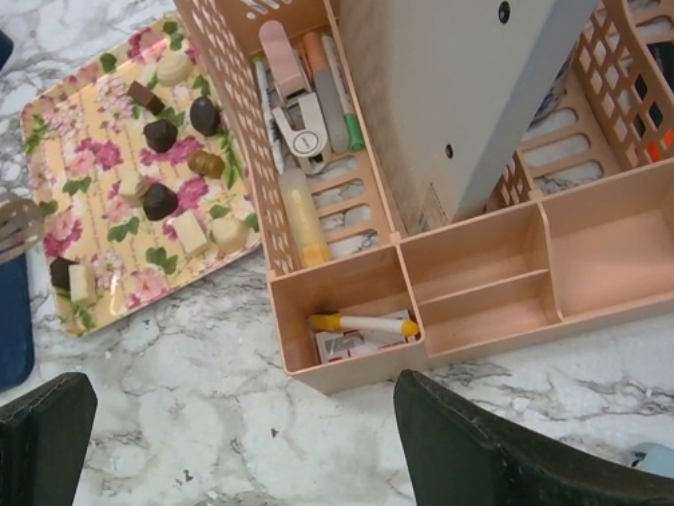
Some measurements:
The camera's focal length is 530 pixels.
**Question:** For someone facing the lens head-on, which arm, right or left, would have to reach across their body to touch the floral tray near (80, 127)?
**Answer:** Left.

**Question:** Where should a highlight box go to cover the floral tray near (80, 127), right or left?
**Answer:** Left.

